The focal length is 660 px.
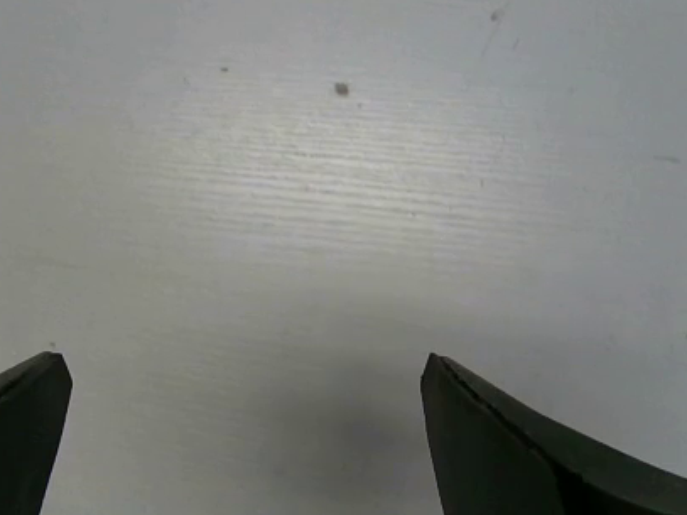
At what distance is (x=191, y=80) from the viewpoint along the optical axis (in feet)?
1.018

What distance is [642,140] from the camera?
0.993 ft

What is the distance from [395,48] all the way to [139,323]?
17.5 centimetres

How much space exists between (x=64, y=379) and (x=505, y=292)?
21.2 cm

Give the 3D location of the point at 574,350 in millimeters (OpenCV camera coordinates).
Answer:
(102, 42, 305)

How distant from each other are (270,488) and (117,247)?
13.9 centimetres

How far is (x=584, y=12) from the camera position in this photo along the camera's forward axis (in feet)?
0.994

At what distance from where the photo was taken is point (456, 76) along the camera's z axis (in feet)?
1.003

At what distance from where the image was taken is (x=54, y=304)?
31.4cm

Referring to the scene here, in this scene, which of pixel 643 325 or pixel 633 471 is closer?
pixel 633 471

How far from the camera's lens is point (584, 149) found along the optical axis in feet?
0.996

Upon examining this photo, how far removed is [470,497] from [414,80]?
22.6cm

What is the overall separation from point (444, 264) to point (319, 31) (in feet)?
0.395

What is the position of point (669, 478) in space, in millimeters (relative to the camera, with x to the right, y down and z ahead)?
(41, 28, 85)

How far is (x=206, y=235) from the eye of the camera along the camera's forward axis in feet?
1.020

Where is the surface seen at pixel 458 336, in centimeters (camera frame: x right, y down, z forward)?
(5.2, 3.6, 30.7)

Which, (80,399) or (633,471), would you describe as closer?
(633,471)

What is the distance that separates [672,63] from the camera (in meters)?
0.302

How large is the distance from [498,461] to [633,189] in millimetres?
233

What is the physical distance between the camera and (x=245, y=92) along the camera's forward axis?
30.9 cm

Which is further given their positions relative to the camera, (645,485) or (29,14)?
(29,14)
